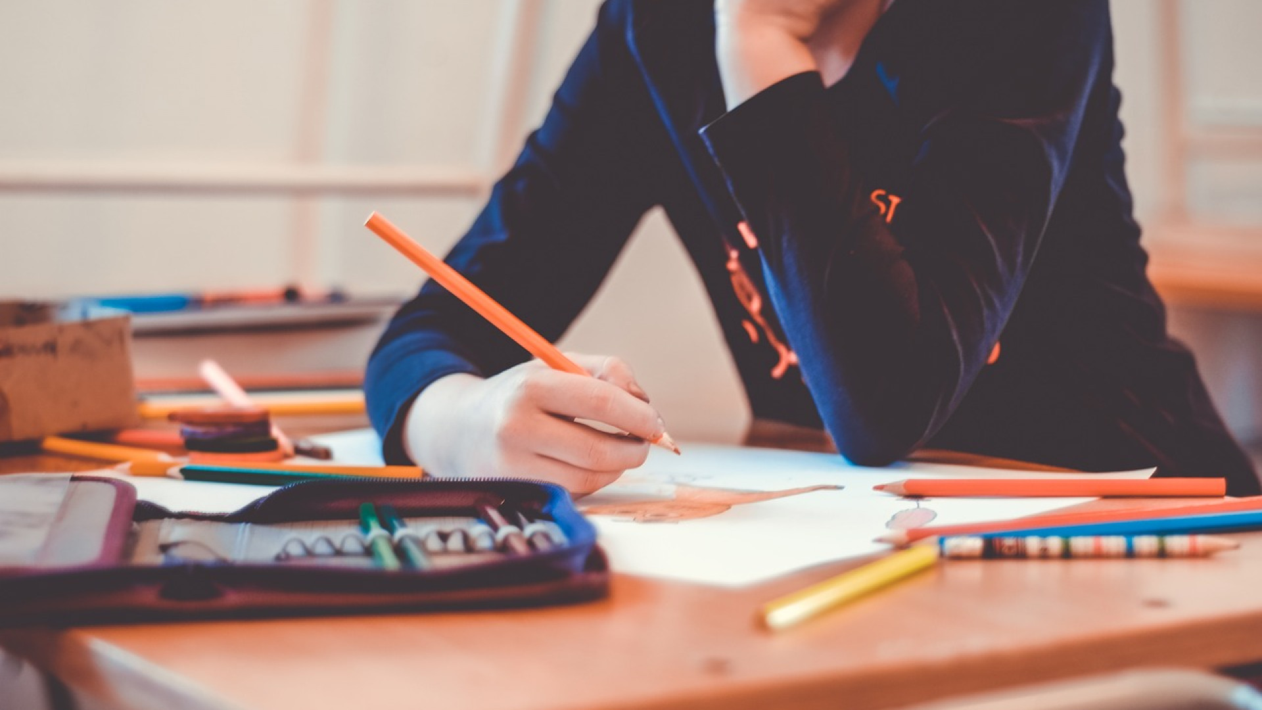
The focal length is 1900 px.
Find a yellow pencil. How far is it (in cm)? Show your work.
Pixel: (269, 404)
Opposite edges: (138, 407), (363, 402)
Apparent size = sqrt((363 - 138)**2 + (407 - 402)**2) = 225 px
True size ~ 15.5 cm
Distance from the camera = focal length * true size / apparent size = 1900 * 15.5 / 225 = 130.9 cm
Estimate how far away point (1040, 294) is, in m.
1.20
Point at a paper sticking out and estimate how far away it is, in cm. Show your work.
Pixel: (721, 505)
Opposite edges: (145, 498), (1145, 475)
Apparent size = sqrt((1145 - 145)**2 + (498 - 475)**2) = 1000 px
True size ~ 47.5 cm
Distance from the camera = focal length * true size / apparent size = 1900 * 47.5 / 1000 = 90.2 cm
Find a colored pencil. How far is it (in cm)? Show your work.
Pixel: (1057, 486)
Opposite edges: (872, 486), (1226, 486)
Apparent size = 1226 - 872 = 354 px
True size ~ 17.0 cm
Distance from the camera = focal length * true size / apparent size = 1900 * 17.0 / 354 = 91.2 cm
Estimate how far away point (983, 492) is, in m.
0.92
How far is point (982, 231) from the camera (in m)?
1.03
